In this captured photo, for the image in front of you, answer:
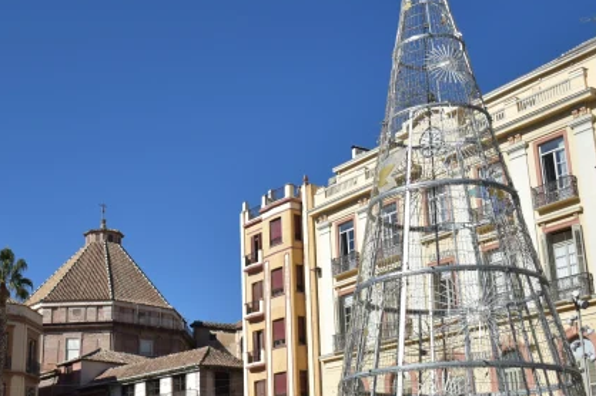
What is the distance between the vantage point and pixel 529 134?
3348 cm

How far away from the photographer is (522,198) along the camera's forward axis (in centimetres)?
3281

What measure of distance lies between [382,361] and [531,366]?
666 inches

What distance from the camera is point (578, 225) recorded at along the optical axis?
31209 mm

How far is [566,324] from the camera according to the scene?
30188 mm

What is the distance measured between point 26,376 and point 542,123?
119 feet

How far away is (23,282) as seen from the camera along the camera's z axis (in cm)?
4651

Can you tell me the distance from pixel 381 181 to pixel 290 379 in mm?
26396

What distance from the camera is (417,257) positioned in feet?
88.3

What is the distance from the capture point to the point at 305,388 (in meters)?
42.6

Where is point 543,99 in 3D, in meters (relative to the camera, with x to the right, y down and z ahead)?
(8.82, -3.57, 33.61)

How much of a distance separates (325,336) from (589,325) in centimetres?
1343

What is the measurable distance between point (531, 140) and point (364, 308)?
18056 mm

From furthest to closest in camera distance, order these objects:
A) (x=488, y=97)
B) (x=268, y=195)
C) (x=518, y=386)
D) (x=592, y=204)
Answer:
(x=268, y=195)
(x=488, y=97)
(x=592, y=204)
(x=518, y=386)

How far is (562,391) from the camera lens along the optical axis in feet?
51.4

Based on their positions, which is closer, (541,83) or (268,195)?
(541,83)

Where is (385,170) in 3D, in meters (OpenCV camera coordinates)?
(1.79, -0.57, 18.77)

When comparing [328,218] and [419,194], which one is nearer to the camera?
[419,194]

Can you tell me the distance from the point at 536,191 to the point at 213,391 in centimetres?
2849

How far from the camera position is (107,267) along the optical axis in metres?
74.3

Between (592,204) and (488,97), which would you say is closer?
(592,204)

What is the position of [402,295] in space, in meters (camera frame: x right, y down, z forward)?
(1.82, 1.73, 15.95)

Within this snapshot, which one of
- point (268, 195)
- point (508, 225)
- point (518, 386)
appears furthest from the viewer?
point (268, 195)
